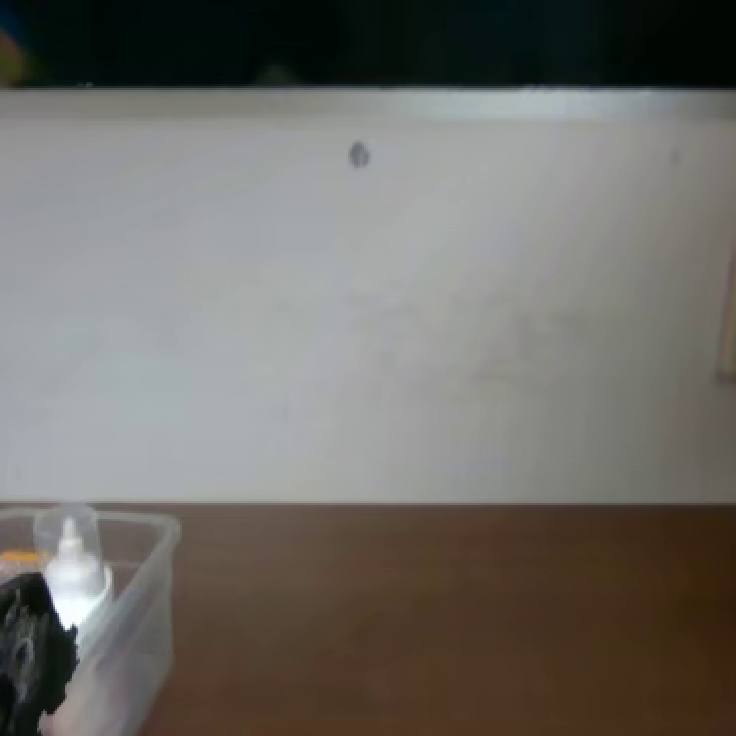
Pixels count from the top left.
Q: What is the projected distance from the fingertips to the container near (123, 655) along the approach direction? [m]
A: Close to 0.19 m.
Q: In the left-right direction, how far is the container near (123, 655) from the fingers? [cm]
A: 14 cm to the left or so.
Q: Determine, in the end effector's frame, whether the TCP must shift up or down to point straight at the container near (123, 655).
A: Move the gripper down.
